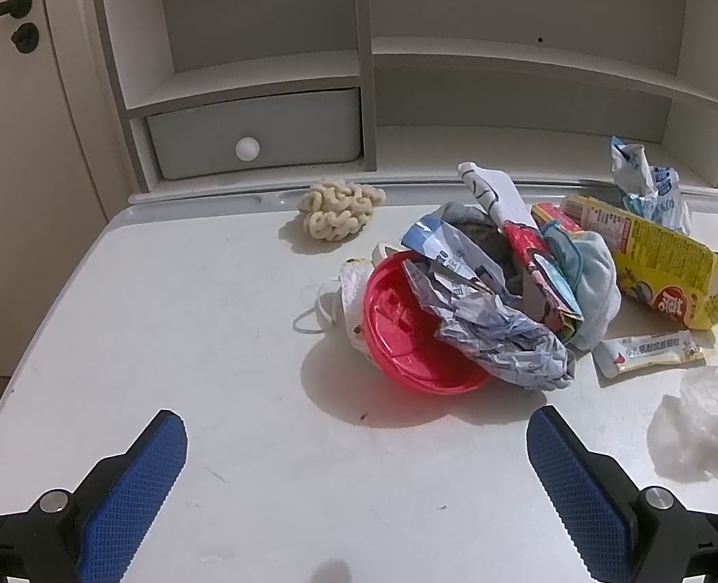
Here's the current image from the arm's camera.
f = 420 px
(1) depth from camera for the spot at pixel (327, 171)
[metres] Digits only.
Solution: 0.423
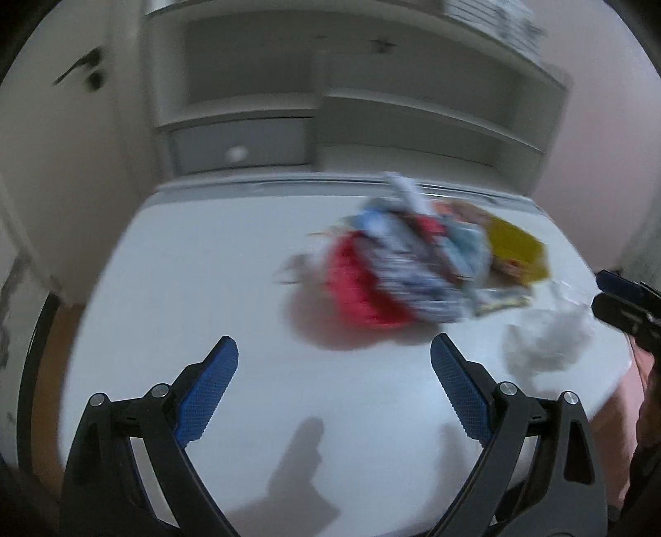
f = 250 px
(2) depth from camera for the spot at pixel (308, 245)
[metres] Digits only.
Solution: 0.273
